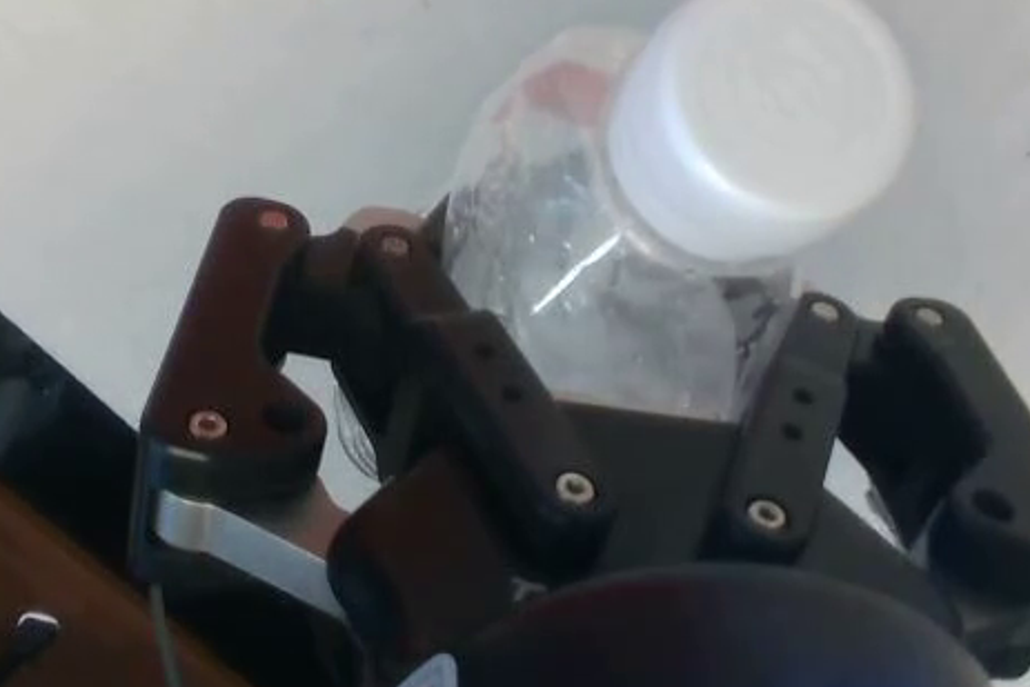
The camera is 37 centimetres above the table.
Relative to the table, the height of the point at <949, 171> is 0 centimetres.
